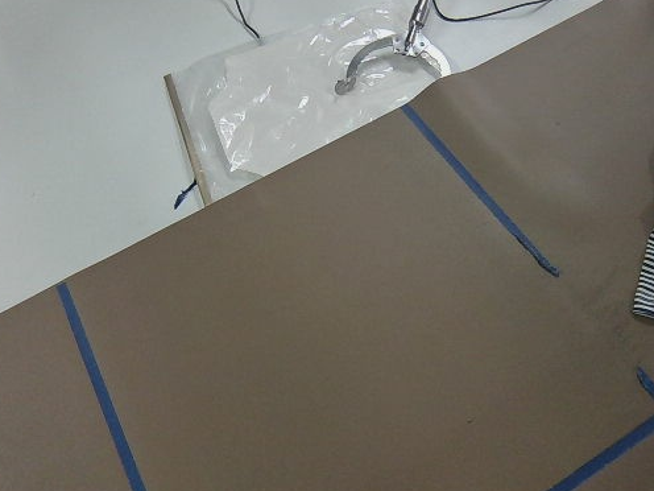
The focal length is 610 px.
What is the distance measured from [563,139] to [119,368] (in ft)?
1.619

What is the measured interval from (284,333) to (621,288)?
30.9cm

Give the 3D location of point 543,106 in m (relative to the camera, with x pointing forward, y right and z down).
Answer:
(0.656, 0.236, -0.151)

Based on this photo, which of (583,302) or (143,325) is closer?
(583,302)

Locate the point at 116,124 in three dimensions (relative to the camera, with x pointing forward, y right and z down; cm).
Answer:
(85.7, -28.7, -16.5)

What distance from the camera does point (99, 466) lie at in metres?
0.525

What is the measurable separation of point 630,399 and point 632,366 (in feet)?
0.095

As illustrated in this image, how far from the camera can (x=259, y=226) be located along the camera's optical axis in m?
0.625

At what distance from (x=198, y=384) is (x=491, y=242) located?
11.84 inches

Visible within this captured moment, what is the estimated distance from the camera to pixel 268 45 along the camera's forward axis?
0.893 meters

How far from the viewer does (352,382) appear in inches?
20.96

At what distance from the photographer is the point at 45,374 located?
0.573 m

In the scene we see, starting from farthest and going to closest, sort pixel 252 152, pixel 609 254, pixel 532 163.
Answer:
pixel 252 152, pixel 532 163, pixel 609 254

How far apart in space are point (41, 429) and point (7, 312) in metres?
0.130

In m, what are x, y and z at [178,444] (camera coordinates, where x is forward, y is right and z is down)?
(0.525, -0.125, 0.168)

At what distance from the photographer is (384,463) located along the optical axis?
19.50 inches

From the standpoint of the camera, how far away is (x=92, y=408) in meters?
0.551

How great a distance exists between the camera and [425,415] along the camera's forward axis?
0.510 meters

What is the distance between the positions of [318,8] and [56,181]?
0.450 metres

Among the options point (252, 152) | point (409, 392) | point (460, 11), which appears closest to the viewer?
point (409, 392)

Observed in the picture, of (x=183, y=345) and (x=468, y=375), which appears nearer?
(x=468, y=375)

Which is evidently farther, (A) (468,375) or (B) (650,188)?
(B) (650,188)

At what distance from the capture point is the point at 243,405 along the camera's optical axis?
0.534m
